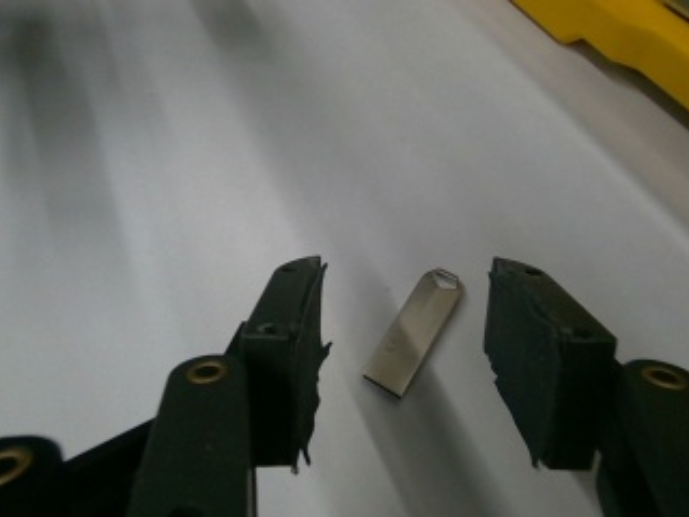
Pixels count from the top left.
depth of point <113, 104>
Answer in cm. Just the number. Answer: 19.8
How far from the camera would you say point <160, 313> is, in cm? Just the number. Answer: 14.7
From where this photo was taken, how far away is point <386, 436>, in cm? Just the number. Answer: 12.1
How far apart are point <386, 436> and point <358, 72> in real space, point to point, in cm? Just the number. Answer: 14.1
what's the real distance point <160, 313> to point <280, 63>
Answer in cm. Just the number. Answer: 11.6
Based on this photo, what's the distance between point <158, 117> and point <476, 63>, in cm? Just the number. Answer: 13.0
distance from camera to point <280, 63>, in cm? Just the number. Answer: 19.8
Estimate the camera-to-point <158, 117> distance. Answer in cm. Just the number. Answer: 19.1
